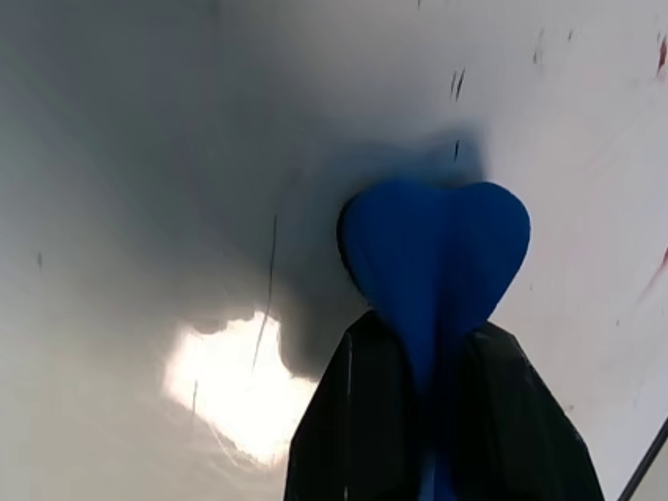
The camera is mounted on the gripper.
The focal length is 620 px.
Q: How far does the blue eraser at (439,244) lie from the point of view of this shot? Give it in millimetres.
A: 108 mm.
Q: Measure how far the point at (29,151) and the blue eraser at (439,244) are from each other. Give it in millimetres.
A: 68 mm.
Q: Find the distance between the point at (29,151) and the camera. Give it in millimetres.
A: 100 mm.
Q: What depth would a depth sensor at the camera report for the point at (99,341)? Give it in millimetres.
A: 114 mm.
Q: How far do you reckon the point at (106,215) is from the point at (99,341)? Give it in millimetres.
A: 24 mm.
